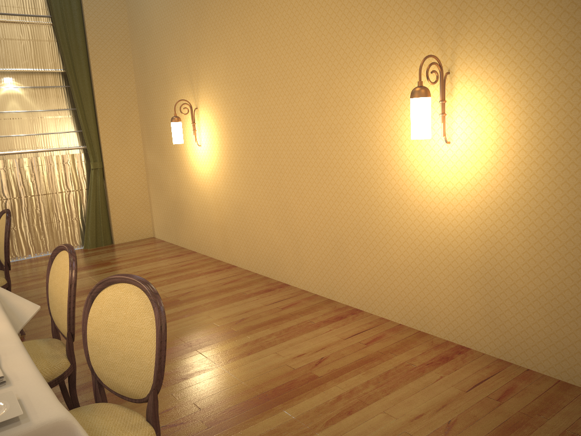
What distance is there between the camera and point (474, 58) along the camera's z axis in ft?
9.25

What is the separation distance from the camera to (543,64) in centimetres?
253

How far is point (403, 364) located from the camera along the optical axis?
3.02m

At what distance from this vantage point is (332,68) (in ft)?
12.2

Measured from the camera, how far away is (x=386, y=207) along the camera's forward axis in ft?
11.6

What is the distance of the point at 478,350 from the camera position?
10.2 ft

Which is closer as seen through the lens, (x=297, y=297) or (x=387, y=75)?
(x=387, y=75)

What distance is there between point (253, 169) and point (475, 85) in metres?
2.44

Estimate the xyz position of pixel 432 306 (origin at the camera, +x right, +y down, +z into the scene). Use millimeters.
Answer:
(945, 587, 3345)

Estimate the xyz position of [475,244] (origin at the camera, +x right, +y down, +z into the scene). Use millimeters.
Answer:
(1105, 158, 3011)

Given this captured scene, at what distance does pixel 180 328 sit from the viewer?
3.78m

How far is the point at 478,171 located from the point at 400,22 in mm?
1080

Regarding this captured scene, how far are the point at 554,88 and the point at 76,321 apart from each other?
3734 millimetres

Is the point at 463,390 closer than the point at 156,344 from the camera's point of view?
No

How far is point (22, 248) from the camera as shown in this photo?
6.33 metres

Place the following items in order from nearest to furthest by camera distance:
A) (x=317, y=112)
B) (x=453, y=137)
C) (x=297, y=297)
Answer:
(x=453, y=137), (x=317, y=112), (x=297, y=297)

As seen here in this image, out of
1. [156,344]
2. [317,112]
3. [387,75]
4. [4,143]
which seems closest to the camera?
[156,344]

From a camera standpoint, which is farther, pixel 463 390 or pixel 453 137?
pixel 453 137

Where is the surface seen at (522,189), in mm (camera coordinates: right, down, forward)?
(1254, -152, 2723)

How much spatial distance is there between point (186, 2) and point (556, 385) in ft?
15.8

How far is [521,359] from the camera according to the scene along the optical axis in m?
2.89

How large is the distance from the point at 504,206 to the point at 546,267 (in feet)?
1.28

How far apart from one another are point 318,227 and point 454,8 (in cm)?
196
